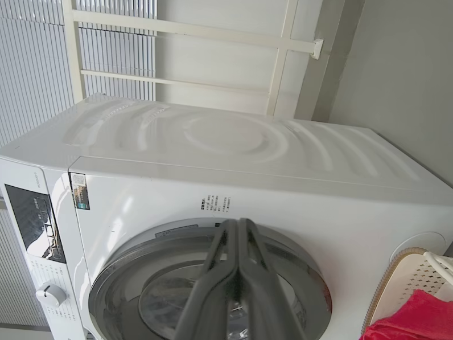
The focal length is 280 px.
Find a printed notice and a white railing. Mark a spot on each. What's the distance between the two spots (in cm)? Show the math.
Printed notice: at (215, 204), depth ≈ 49.4 cm
White railing: at (76, 16), depth ≈ 112.6 cm
Offset across the image ≈ 98.7 cm
Depth offset = 112.6 − 49.4 = 63.2 cm
Straight-line distance = √(offset across the image² + depth offset²) = √(98.7² + 63.2²) = 117.2 cm
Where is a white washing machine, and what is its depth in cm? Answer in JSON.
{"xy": [131, 172], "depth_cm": 47.4}
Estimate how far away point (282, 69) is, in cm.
129.7
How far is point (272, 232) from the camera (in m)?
0.508
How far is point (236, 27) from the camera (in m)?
1.277
